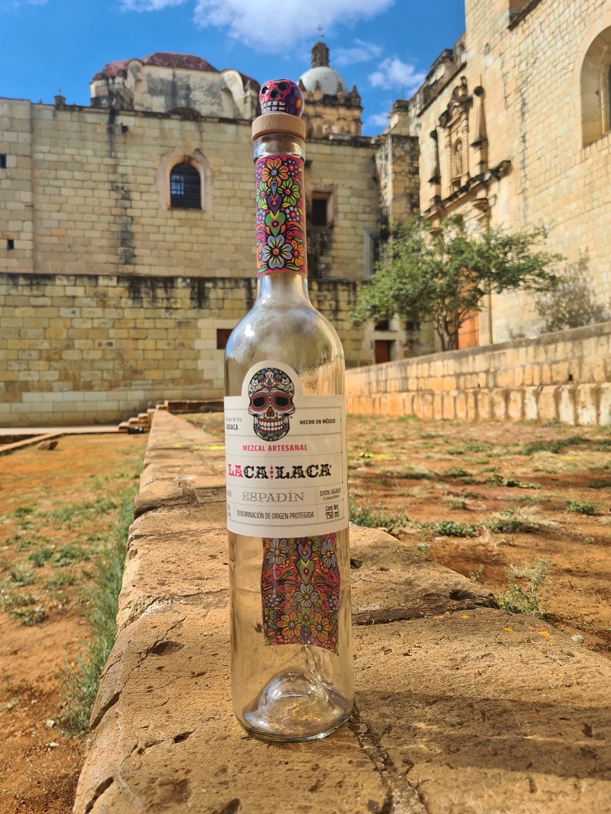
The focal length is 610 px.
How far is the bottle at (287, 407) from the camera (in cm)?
36.1
